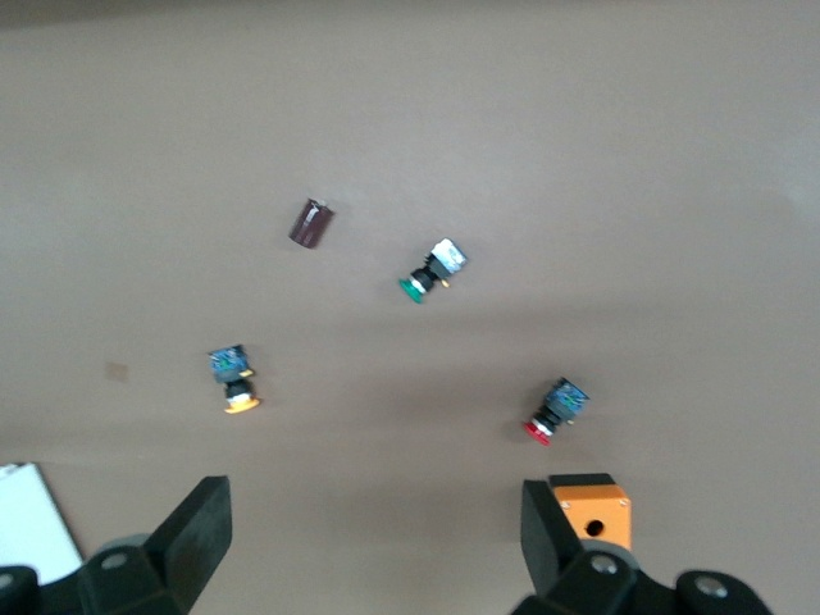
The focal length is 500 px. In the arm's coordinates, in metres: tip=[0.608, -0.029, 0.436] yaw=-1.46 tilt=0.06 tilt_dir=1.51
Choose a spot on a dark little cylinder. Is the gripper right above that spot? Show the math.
Dark little cylinder: pixel (314, 218)
Spot straight below the gripper: (422, 320)
Gap right in the image ≈ -0.120 m
Gap up in the image ≈ 0.121 m
Image right, in the arm's axes = (cos(yaw), sin(yaw)) = (cos(-1.46), sin(-1.46)) = (0.111, -0.994)
Image up, in the arm's axes = (-sin(yaw), cos(yaw)) = (0.994, 0.111)
Move = gap right · image right + gap up · image up = -0.120 · (0.111, -0.994) + 0.121 · (0.994, 0.111) = (0.107, 0.133) m
New position = tip + move = (0.608, -0.029) + (0.107, 0.133) = (0.715, 0.104) m
Distance to move = √(0.107² + 0.133²) = 0.171 m
Lined up (within 0.02 m)? 0.171 ≥ 0.02, so no
